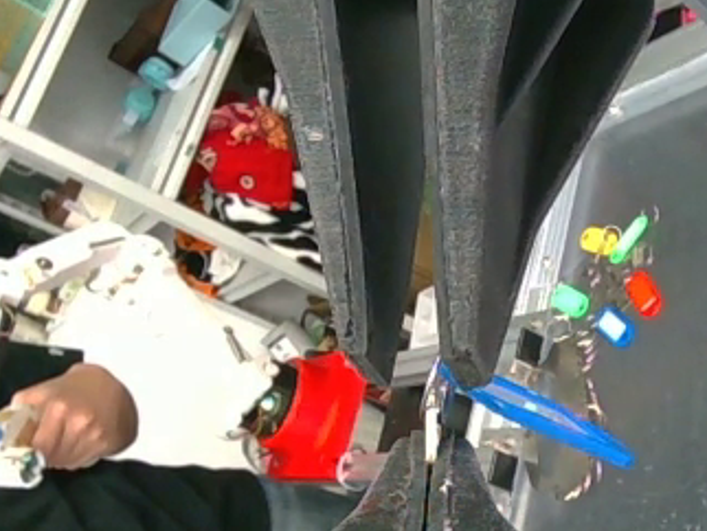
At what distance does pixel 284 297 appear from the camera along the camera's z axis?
228.5 cm

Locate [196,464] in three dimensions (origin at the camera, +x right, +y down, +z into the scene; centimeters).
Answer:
(-19.6, 25.3, 110.9)

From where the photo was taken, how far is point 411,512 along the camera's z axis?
0.104 meters

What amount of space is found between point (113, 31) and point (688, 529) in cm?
206.3

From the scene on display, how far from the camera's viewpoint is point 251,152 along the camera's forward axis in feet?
6.530

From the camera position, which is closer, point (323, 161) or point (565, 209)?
point (323, 161)

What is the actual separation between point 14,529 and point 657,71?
2.747ft

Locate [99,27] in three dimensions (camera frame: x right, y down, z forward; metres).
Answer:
(-0.614, -0.581, 2.276)

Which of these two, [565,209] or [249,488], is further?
[249,488]

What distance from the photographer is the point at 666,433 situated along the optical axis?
0.604 m

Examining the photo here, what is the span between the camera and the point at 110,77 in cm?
229.1

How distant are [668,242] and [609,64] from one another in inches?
23.01

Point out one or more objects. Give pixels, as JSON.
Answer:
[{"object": "tag", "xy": [536, 424]}]

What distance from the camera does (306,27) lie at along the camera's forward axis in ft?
0.397

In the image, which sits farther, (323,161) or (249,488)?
(249,488)

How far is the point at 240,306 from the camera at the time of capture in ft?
7.611

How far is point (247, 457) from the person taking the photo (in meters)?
1.060
